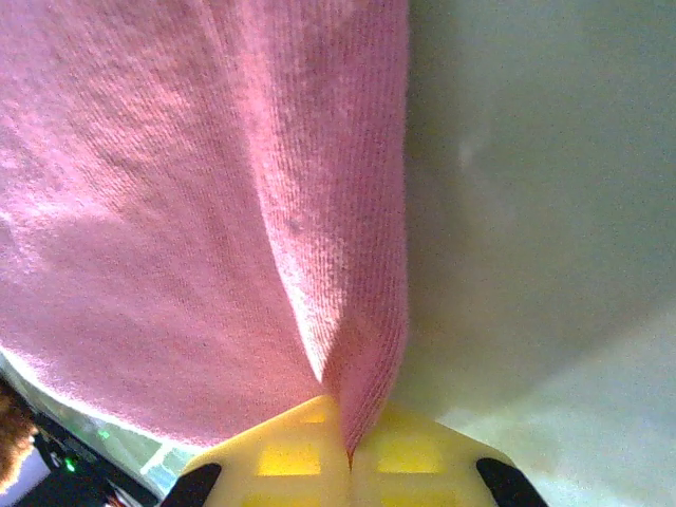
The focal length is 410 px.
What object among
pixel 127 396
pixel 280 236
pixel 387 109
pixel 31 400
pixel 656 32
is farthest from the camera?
pixel 31 400

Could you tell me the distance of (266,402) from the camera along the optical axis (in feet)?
0.398

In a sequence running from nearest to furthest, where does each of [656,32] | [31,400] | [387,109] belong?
[656,32], [387,109], [31,400]

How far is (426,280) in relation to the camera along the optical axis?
0.072 metres

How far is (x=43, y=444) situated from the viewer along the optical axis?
0.431m

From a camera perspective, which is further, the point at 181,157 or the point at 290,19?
the point at 181,157

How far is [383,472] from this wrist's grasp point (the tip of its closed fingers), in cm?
3.2

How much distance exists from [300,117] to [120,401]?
0.131 m

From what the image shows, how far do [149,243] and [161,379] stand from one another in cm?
5.4

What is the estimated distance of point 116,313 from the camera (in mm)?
134

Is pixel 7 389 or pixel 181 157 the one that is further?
pixel 7 389

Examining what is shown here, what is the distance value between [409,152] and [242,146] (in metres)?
0.037

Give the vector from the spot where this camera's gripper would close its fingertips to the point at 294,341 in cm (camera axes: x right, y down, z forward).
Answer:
(-1.4, -1.4, 1.2)

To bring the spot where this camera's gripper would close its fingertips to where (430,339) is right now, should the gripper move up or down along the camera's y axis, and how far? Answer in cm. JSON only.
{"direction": "up", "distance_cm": 2.0}

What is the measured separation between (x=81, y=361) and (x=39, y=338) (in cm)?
1.9

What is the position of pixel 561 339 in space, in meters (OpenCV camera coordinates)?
(0.034, 0.013, 0.064)

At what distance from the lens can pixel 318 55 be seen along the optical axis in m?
0.061

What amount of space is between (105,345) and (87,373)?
0.016m

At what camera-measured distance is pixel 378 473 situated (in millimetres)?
61

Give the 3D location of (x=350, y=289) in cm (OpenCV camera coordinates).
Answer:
(0.2, 0.7, 7.9)

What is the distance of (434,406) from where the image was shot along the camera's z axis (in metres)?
0.088

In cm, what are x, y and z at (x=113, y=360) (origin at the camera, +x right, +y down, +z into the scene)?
(-8.0, 3.8, 14.4)

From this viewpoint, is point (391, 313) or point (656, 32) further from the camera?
point (391, 313)

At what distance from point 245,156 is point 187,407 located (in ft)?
0.314

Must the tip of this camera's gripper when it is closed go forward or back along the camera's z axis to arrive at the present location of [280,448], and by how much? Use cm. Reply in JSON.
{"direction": "back", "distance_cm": 2.2}

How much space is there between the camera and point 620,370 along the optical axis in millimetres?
61

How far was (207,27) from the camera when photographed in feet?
0.235
